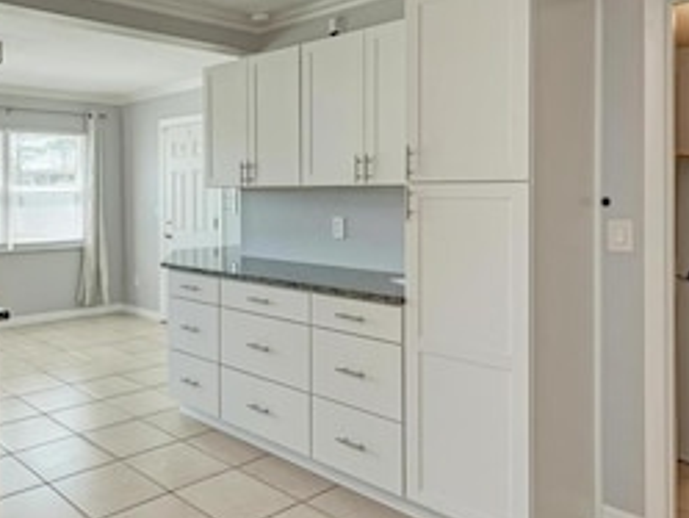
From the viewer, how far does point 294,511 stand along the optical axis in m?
3.03

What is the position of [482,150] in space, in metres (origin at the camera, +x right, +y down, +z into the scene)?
(0.47, -0.44, 2.75)

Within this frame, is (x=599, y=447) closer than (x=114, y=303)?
Yes

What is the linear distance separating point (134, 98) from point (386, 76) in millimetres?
4377

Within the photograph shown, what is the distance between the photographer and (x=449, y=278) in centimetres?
287

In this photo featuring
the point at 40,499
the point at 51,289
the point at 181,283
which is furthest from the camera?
the point at 51,289

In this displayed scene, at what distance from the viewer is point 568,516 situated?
308 cm

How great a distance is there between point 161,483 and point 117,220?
453 cm

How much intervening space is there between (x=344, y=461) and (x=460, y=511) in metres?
0.54

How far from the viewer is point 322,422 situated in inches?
130

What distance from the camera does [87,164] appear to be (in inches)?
258

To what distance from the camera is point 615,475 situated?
3.29 metres

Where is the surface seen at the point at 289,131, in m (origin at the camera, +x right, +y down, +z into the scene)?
(-0.35, -0.73, 3.64)

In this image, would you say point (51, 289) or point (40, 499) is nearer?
point (40, 499)

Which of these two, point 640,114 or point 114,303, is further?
point 114,303

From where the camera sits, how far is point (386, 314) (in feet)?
10.0

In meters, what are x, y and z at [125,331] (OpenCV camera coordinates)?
(-2.25, 0.74, 6.22)

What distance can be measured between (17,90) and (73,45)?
6.36ft

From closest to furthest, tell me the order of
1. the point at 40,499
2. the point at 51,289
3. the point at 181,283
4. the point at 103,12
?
the point at 40,499 < the point at 103,12 < the point at 181,283 < the point at 51,289

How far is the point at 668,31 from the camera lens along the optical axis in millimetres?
3055

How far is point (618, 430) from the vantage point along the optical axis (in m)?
3.27

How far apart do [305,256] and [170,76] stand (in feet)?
9.38

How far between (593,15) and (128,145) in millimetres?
5139
